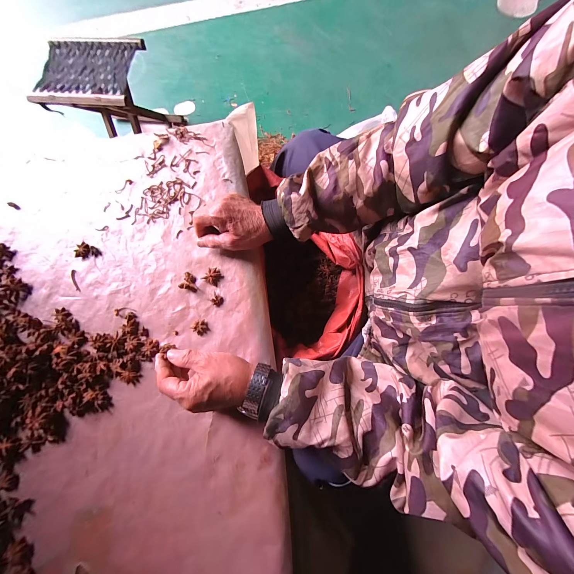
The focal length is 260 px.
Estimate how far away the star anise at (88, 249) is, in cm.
43.5
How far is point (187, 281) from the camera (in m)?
0.410
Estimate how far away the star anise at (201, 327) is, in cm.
40.3
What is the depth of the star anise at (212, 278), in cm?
42.1
